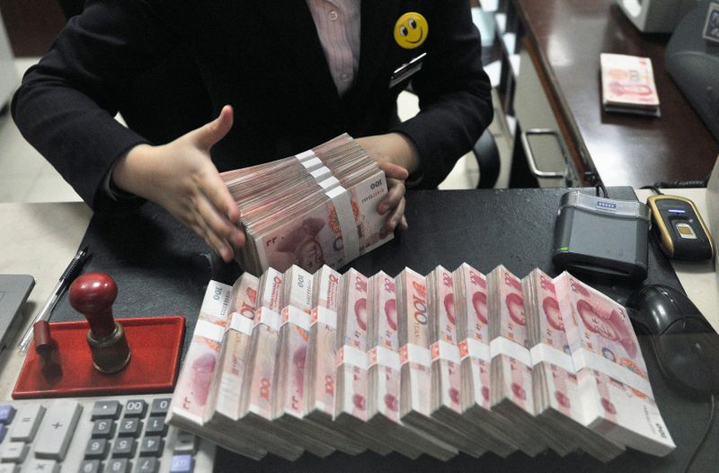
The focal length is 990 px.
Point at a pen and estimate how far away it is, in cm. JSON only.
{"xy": [56, 294], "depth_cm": 91.8}
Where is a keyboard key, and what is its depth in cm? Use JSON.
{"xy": [57, 429], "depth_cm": 78.1}
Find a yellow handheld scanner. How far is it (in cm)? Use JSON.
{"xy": [680, 228], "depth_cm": 97.0}
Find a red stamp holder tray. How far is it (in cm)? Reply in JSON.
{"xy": [92, 381], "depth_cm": 83.2}
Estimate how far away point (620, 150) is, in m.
1.25
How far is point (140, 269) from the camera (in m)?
0.95
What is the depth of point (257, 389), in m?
0.76
